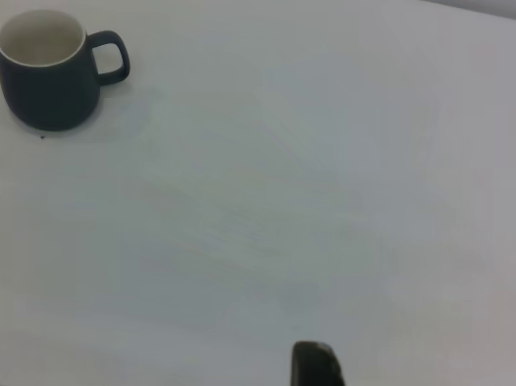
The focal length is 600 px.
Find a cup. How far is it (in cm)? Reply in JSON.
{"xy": [50, 78], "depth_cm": 53.4}
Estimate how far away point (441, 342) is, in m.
0.496
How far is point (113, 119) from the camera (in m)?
0.607
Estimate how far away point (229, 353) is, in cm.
48.5
